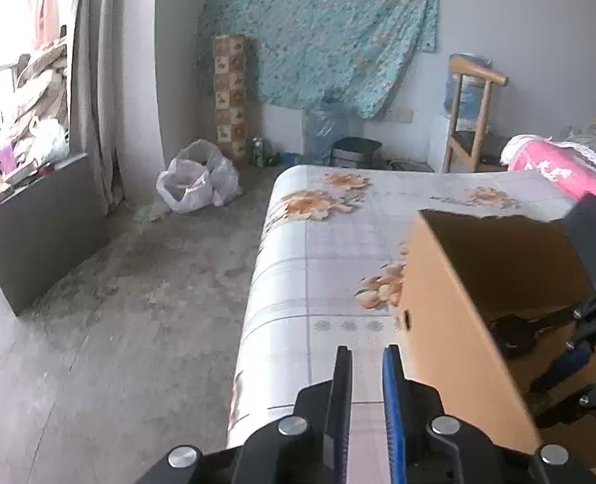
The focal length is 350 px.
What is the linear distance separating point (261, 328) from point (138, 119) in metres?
1.546

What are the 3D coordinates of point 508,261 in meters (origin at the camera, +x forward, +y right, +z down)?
(0.287, 0.195, 0.016)

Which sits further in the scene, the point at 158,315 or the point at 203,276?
the point at 203,276

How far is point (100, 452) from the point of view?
0.627m

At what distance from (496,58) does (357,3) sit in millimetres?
890

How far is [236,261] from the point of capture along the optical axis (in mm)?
1254

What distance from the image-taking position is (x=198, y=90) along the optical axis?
1869 mm

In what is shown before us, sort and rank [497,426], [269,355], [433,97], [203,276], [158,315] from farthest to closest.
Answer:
[433,97]
[203,276]
[158,315]
[269,355]
[497,426]

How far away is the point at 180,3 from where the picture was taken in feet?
4.688

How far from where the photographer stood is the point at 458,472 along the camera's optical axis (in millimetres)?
53

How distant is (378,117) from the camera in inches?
77.88

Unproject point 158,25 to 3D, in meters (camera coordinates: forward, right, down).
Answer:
(1.293, -0.675, -0.977)

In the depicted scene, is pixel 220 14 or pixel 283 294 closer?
pixel 283 294

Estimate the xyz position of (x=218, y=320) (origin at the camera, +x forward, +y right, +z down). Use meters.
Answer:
(1.006, -0.238, 0.224)

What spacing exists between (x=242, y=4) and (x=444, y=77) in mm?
1251

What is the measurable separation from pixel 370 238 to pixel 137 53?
4.916ft

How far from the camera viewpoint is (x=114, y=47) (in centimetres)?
130.0

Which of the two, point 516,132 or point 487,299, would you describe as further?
point 516,132

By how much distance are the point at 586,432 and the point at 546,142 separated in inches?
33.90

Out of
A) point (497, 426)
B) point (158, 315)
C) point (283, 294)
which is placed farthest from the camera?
point (158, 315)

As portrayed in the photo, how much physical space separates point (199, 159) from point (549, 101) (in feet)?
7.094

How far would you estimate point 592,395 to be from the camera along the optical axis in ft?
0.437

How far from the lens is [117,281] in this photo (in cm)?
117.1
